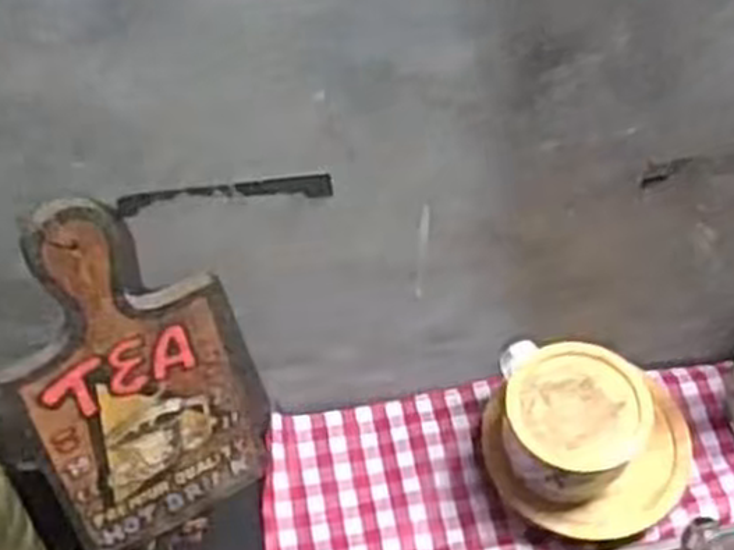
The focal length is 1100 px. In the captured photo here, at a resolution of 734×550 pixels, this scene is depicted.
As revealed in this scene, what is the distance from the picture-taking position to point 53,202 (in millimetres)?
627

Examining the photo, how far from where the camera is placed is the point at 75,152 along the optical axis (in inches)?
24.00

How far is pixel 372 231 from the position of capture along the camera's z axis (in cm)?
71.2

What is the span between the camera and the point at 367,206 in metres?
0.687

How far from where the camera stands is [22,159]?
60.4 cm

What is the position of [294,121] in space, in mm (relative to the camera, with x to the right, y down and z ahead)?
(-40, -85, 618)

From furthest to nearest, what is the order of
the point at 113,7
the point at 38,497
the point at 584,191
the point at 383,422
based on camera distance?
the point at 383,422, the point at 38,497, the point at 584,191, the point at 113,7

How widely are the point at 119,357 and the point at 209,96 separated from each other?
0.188 metres

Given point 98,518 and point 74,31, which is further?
point 98,518

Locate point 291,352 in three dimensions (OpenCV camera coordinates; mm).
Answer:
(-56, 58, 822)

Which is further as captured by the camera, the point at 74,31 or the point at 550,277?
the point at 550,277

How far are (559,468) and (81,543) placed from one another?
0.334m

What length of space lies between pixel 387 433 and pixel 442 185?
25.3cm

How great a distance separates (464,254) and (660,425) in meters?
0.213

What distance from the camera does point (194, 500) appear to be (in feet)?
2.624

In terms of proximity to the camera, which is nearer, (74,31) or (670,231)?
(74,31)

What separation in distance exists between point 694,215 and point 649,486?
0.206 m

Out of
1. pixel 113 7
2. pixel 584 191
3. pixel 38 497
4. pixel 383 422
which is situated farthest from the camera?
pixel 383 422

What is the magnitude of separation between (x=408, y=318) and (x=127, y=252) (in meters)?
0.227

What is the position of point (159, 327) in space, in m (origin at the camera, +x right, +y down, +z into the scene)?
(-0.130, 0.033, 0.696)

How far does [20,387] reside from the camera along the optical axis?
665mm

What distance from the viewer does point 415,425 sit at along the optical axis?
0.857m

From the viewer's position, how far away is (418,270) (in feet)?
2.439
